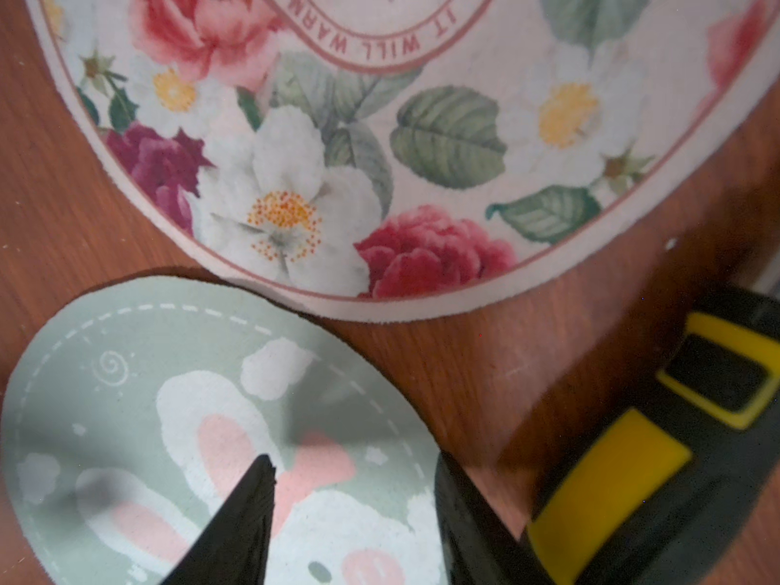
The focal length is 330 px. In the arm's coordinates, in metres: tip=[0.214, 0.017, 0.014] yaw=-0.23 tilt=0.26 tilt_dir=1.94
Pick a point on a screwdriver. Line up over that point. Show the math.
Screwdriver: at (638, 455)
Spot straight below the gripper: (364, 449)
Error right in the image ≈ 0.061 m
Error up in the image ≈ 0.024 m
Image right, in the arm's axes = (cos(yaw), sin(yaw)) = (cos(-0.23), sin(-0.23)) = (0.974, -0.228)
Image up, in the arm's axes = (-sin(yaw), cos(yaw)) = (0.228, 0.974)
Move = error right × image right + error up × image up = 0.061 × (0.974, -0.228) + 0.024 × (0.228, 0.974) = (0.065, 0.009) m
New position = tip + move = (0.214, 0.017) + (0.065, 0.009) = (0.279, 0.026) m
Length of the move = √(0.065² + 0.009²) = 0.066 m
Lined up to begin with (within 0.02 m)? 0.066 ≥ 0.02, so no
